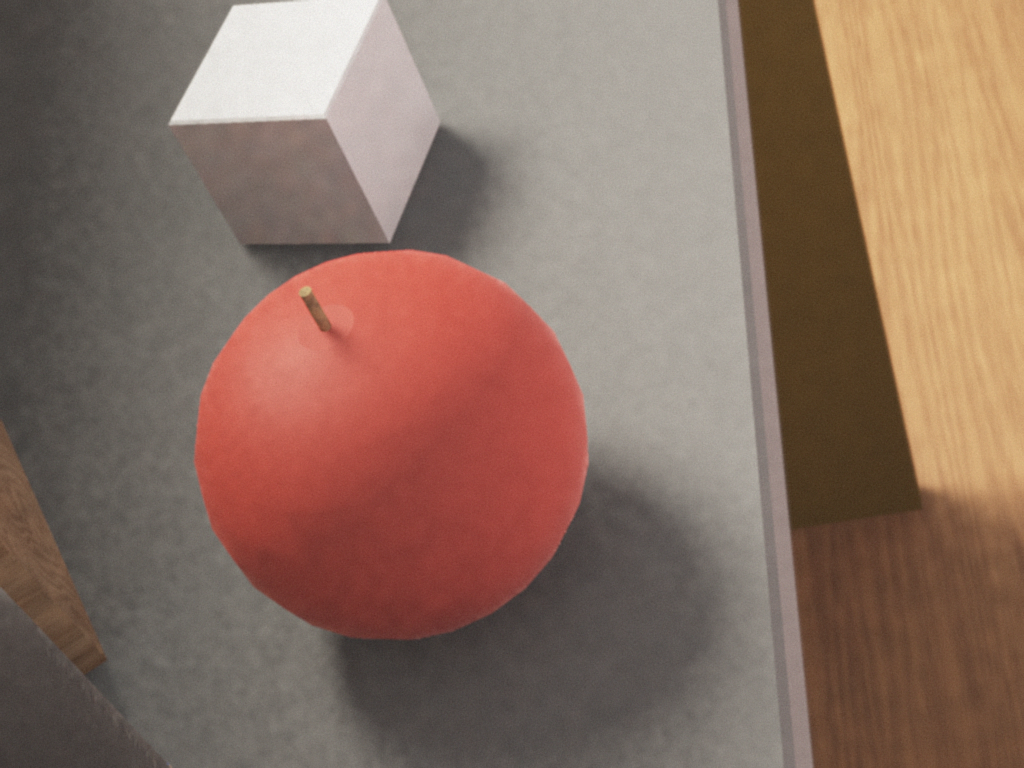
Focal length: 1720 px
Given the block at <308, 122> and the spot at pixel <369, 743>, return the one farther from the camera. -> the block at <308, 122>
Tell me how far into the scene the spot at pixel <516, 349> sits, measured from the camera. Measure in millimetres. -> 328 mm
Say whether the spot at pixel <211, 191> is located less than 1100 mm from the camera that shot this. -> yep
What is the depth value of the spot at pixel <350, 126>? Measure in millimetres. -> 427 mm
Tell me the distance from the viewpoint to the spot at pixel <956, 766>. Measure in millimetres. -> 1042 mm
